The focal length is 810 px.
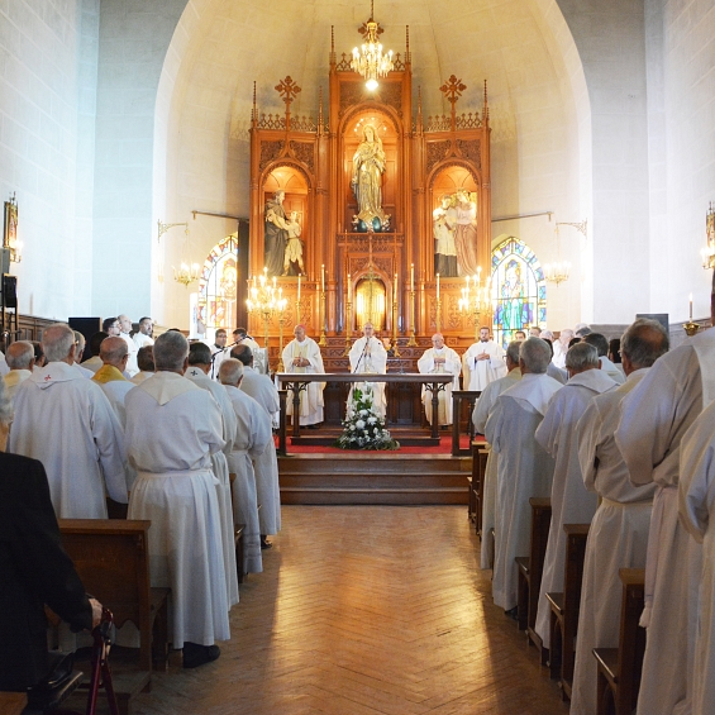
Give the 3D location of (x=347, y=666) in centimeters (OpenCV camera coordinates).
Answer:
(-6, 170, 445)

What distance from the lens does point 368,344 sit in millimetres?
13521

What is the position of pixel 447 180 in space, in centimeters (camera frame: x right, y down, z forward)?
(184, -364, 1656)

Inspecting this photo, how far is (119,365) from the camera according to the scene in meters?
5.47

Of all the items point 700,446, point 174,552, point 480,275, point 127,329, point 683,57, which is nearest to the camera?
point 700,446

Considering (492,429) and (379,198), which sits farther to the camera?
(379,198)

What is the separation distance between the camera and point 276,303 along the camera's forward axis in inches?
605

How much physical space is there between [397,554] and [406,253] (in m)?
9.59

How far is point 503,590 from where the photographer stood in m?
5.37

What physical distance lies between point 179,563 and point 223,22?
13629 millimetres

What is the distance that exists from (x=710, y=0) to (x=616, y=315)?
5055 millimetres

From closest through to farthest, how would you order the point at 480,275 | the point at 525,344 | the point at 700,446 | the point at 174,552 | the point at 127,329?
the point at 700,446 < the point at 174,552 < the point at 525,344 < the point at 127,329 < the point at 480,275

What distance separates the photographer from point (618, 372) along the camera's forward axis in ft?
20.5

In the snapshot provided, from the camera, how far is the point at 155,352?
4.49 metres

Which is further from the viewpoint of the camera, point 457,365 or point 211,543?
point 457,365

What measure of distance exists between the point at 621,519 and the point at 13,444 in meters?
3.31

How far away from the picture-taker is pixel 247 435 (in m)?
6.37

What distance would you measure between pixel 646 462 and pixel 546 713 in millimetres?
1707

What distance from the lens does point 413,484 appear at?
9631mm

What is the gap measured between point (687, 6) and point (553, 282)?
4964 millimetres

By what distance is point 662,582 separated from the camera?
2.69 m

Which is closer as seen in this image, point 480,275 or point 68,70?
point 68,70

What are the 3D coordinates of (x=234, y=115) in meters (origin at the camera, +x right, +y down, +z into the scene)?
(-2.54, -5.00, 16.72)
